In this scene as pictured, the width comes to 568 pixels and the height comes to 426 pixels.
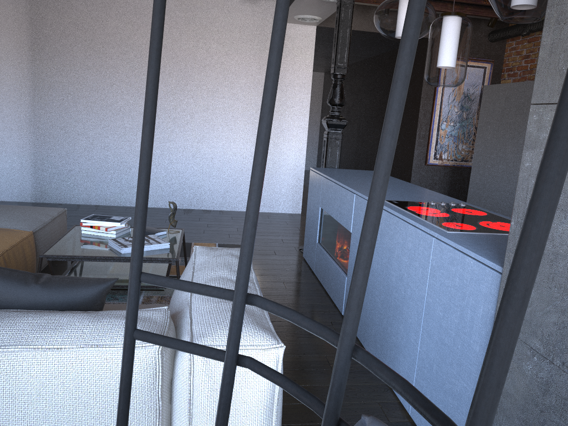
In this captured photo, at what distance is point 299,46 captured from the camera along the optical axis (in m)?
6.21

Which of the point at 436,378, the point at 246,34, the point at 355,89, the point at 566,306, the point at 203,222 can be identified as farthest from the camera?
the point at 355,89

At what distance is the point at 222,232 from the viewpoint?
5276mm

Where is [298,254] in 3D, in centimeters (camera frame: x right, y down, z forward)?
(13, 36, 465)

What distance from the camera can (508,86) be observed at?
5366mm

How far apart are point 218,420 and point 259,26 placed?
6.19 meters

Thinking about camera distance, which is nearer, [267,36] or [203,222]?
[203,222]

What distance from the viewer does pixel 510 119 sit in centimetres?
531

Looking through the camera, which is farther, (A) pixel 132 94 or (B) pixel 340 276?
(A) pixel 132 94

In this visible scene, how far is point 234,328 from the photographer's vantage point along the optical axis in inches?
17.3

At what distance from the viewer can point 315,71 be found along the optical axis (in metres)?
12.0

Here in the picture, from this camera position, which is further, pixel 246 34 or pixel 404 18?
pixel 246 34

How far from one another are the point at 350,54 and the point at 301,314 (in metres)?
8.65

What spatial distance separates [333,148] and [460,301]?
2950 millimetres

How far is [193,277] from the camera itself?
1892 millimetres

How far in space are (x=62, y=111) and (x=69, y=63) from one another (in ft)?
1.86

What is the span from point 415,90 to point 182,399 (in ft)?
20.4

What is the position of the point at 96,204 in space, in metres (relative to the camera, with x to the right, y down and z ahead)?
(-2.38, -0.15, 6.23)

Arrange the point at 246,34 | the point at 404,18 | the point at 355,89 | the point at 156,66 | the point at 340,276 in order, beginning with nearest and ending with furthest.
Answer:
the point at 156,66, the point at 404,18, the point at 340,276, the point at 246,34, the point at 355,89

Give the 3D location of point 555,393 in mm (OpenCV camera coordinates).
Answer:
(705, 461, 1277)

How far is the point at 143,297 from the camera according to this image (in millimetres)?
3295

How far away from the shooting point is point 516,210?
4.82 ft

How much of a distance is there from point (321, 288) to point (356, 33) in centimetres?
411
